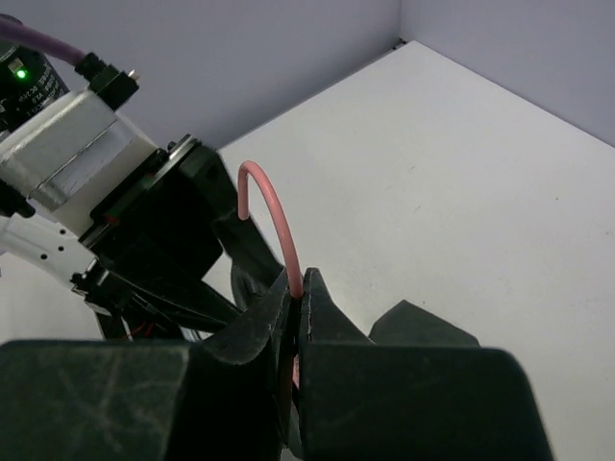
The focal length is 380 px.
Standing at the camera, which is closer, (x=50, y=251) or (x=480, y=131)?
(x=50, y=251)

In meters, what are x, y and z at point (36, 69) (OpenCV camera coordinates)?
(-0.139, -0.079, 0.185)

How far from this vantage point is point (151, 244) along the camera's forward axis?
189 mm

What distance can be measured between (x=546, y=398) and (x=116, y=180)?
490mm

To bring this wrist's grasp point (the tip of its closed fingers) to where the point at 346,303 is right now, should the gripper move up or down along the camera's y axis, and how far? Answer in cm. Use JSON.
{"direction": "down", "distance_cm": 9.0}

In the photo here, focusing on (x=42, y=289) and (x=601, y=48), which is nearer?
(x=601, y=48)

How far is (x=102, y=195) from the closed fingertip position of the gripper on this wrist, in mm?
109

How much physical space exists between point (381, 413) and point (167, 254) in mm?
188

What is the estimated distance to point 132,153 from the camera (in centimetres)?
18.4

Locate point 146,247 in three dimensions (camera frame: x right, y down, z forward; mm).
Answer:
(-84, 10, 186)

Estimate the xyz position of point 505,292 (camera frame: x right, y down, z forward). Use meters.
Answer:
(0.257, 0.087, 0.506)

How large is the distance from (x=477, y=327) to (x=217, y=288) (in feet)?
1.253

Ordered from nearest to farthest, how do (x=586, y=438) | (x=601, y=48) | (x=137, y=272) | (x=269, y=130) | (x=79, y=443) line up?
(x=79, y=443) → (x=137, y=272) → (x=586, y=438) → (x=601, y=48) → (x=269, y=130)

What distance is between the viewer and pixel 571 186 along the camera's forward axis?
57.7cm

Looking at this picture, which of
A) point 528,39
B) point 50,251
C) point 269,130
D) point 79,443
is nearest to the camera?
point 79,443

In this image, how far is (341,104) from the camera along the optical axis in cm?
78.6

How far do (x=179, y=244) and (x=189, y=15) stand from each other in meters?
0.574

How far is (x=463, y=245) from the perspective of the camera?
21.93 inches

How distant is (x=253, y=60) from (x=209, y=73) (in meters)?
0.093

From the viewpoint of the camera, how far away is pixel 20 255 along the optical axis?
444 millimetres

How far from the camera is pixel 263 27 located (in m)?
0.709

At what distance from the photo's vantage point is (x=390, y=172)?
0.660 m

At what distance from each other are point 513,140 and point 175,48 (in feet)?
1.994

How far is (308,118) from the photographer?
0.780m

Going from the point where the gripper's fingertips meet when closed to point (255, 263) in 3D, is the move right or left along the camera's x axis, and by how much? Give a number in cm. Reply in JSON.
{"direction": "left", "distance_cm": 3.0}

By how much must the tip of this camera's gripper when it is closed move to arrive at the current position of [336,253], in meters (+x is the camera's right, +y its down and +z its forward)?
(0.038, 0.020, 0.440)
